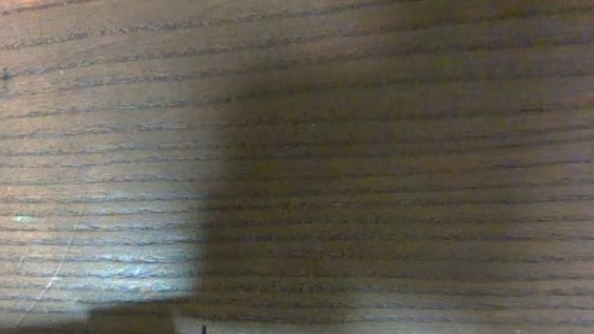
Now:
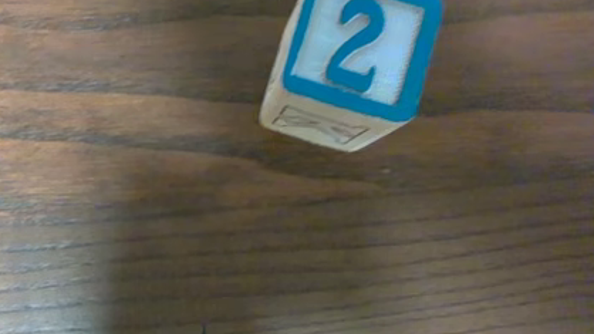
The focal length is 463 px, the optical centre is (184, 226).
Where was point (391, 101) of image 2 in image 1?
out of view
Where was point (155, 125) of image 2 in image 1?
out of view
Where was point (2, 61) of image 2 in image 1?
out of view
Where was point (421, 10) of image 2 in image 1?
out of view
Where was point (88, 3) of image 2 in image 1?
out of view
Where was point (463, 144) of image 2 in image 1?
out of view
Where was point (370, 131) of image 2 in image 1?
out of view
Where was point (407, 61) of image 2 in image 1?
out of view
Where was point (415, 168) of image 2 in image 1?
out of view
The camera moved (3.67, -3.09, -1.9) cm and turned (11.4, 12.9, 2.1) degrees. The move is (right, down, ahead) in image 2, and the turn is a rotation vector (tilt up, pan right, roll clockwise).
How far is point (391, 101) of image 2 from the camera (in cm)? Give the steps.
In image 1: out of view, so can't triangulate
Depth ≈ 9.8 cm
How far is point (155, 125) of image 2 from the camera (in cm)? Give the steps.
In image 1: out of view, so can't triangulate
Depth ≈ 12.8 cm
